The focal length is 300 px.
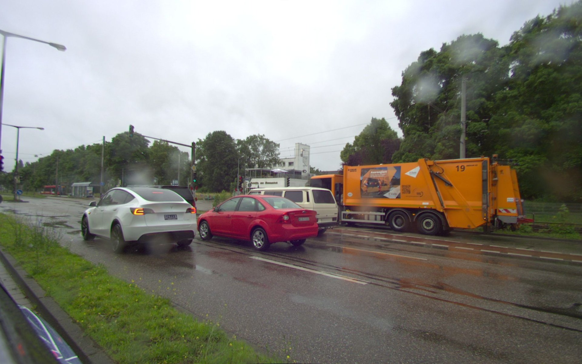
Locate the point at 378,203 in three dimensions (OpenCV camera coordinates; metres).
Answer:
(4.53, 1.10, 14.95)

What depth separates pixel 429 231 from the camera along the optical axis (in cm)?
1324

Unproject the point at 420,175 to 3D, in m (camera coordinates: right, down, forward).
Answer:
(6.05, -0.25, 13.62)

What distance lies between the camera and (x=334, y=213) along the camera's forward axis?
1184 cm

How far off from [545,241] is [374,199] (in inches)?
258

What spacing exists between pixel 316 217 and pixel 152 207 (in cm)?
404

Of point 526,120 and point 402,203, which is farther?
point 526,120

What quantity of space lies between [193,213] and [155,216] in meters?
0.94

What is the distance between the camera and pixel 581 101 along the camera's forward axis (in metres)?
21.0

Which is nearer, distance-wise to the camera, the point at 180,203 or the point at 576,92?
the point at 180,203

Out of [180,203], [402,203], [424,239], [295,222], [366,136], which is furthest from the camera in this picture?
[366,136]

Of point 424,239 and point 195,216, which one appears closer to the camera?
point 195,216

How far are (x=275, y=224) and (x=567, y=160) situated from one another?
79.3ft

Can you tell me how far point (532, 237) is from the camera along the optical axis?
10979mm

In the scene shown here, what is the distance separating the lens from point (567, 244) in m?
12.7

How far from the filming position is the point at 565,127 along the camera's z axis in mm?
22739

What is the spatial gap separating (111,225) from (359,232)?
1134 centimetres

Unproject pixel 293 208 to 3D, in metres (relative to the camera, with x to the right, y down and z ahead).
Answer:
(0.18, 0.69, 7.73)

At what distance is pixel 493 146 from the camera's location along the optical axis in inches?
1081

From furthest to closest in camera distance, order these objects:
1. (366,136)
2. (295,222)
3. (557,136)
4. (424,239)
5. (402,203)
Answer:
(366,136)
(557,136)
(402,203)
(424,239)
(295,222)

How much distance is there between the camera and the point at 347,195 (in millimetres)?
16204

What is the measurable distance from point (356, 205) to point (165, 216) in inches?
428

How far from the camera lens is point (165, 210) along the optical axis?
7.02 metres
